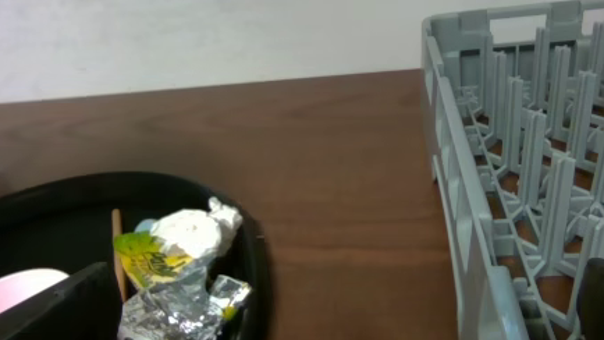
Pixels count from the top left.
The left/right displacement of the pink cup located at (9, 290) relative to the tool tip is 17.2 cm to the left.
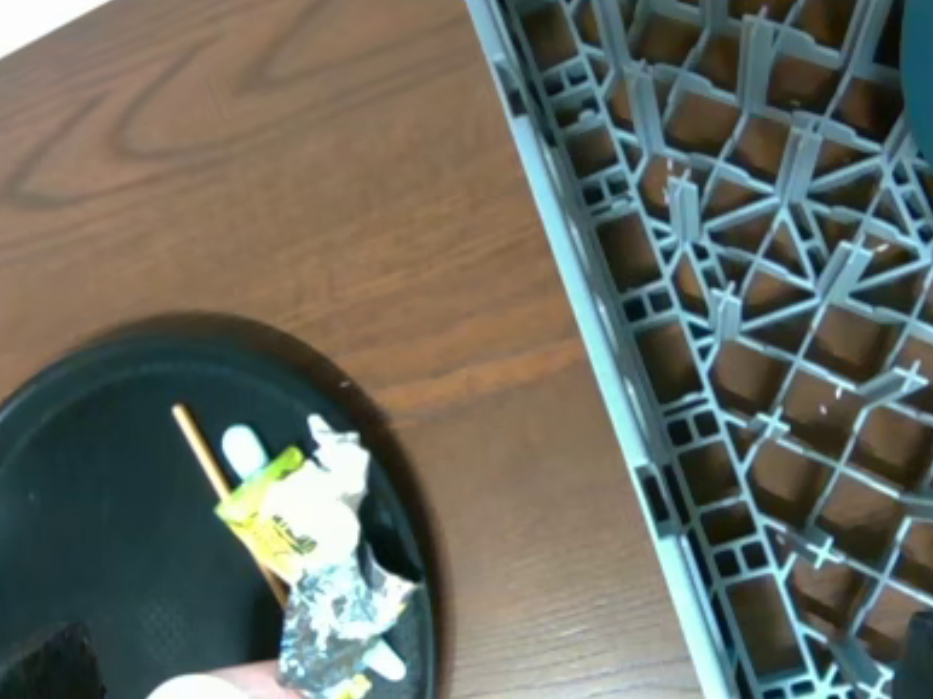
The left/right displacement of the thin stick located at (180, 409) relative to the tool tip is 19.6 cm to the left.
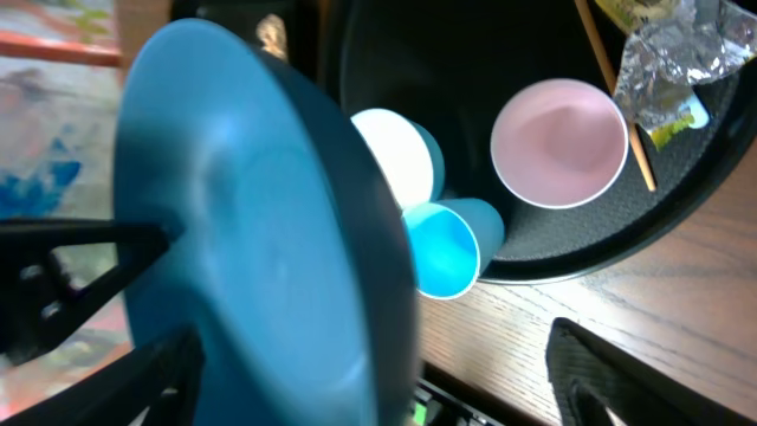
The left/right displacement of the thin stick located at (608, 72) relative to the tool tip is 16.4 cm to the right.
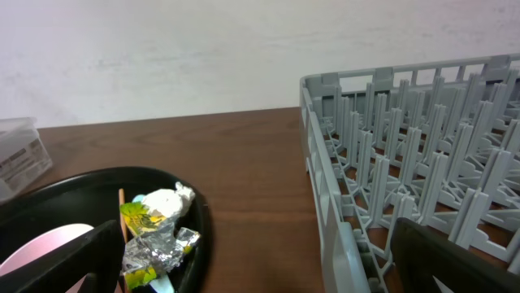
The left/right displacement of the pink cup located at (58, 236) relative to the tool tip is 17.2 cm to the left.
